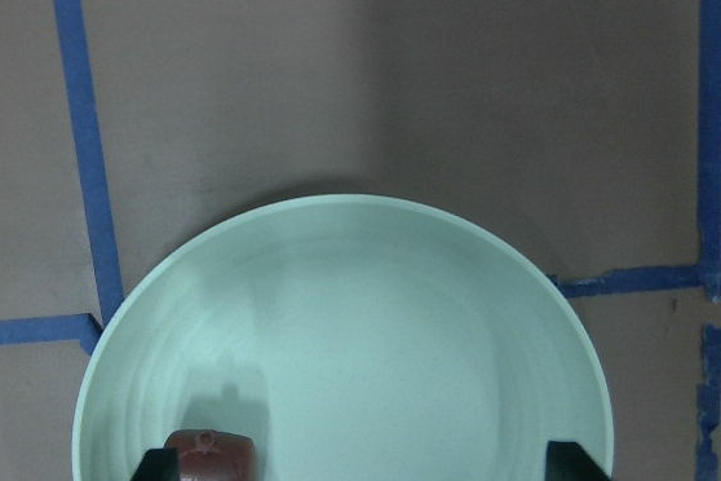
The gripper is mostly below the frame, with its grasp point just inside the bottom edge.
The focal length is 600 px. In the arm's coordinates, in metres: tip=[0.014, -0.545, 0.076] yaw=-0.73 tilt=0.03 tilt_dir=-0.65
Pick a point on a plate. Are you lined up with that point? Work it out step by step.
Plate: at (401, 363)
Where the gripper would land: (338, 370)
Offset right in the image ≈ 0.025 m
Offset up in the image ≈ 0.002 m
Image right, in the arm's axes = (cos(yaw), sin(yaw)) = (cos(-0.73), sin(-0.73)) = (0.745, -0.667)
Image up, in the arm's axes = (-sin(yaw), cos(yaw)) = (0.667, 0.745)
Move = offset right · image right + offset up · image up = 0.025 · (0.745, -0.667) + 0.002 · (0.667, 0.745) = (0.020, -0.015) m
Target = tip + move = (0.014, -0.545) + (0.020, -0.015) = (0.034, -0.560) m
Distance to move = √(0.020² + (-0.015)²) = 0.025 m
Lined up (within 0.02 m)? 0.025 ≥ 0.02, so no
